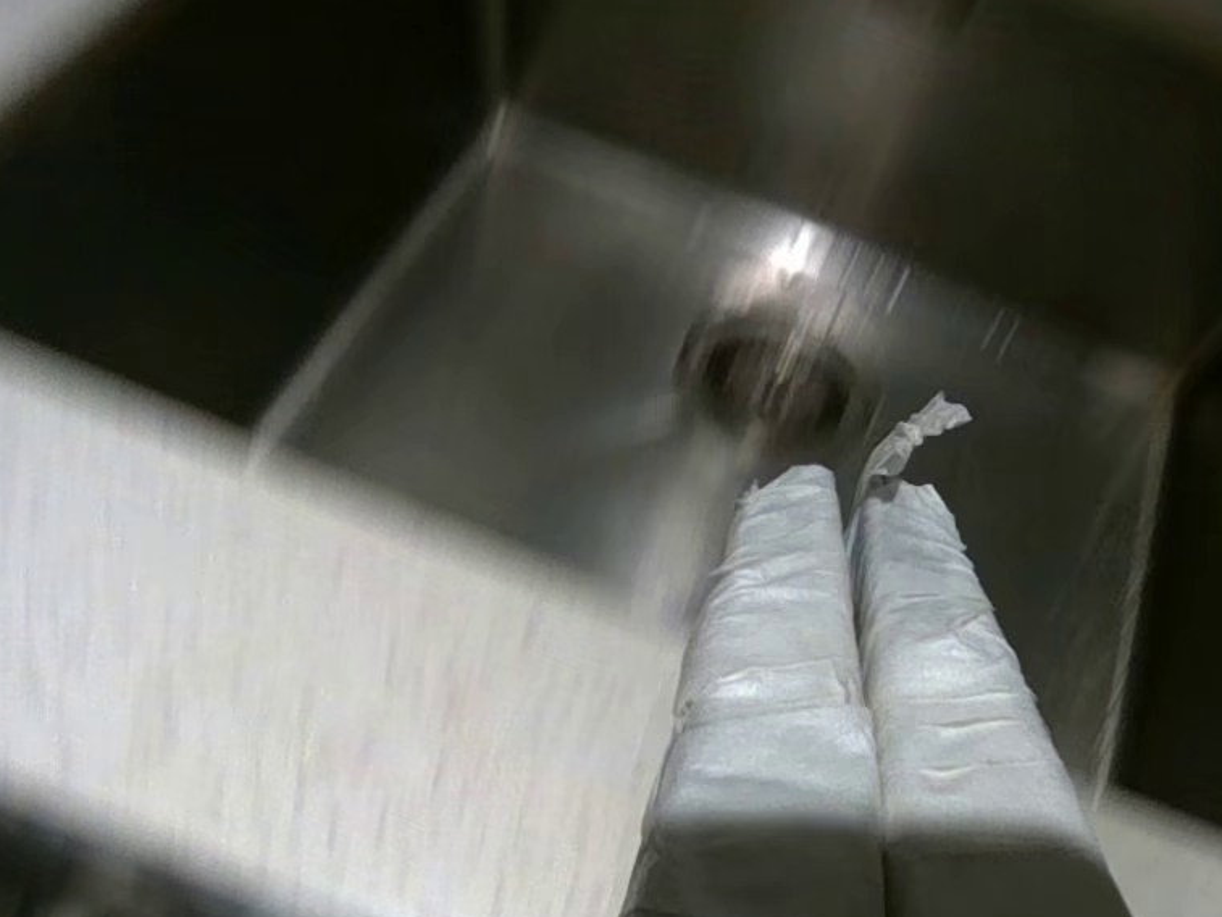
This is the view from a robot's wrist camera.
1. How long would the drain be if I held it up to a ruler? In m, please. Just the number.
0.114
